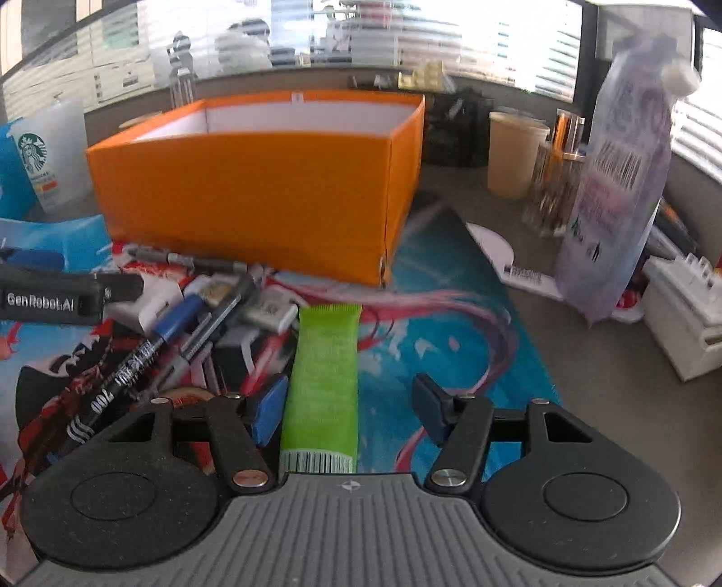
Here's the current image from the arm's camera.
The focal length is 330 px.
Prompt: What's the range from the camera to the black marker near (127, 370)? Round it. Say it as you would aloud.
Response: sixteen centimetres

Prompt: The orange box near (253, 190) vs pixel (400, 545): is the first one nearer the camera?
Response: no

Prompt: What's the distance to the green tube near (326, 379) from the camera position? Round it. Say it as you would aloud.
Response: fourteen centimetres

Prompt: closer one? the printed mat near (451, 325) / pixel (499, 261)
Response: the printed mat near (451, 325)

Prompt: Any idea how far the green tube near (326, 379) is from the orange box near (253, 190)? Round it. Say it as you would aloud.
Response: thirteen centimetres

Prompt: Depth-wise, which is further back, pixel (341, 457) or pixel (261, 237)?
Response: pixel (261, 237)

Prompt: which is deeper pixel (167, 373) or pixel (353, 227)
Response: pixel (353, 227)

Prompt: Distance of pixel (191, 204) from the lens? Round it. Say it as you would aloud.
Response: twenty-two centimetres

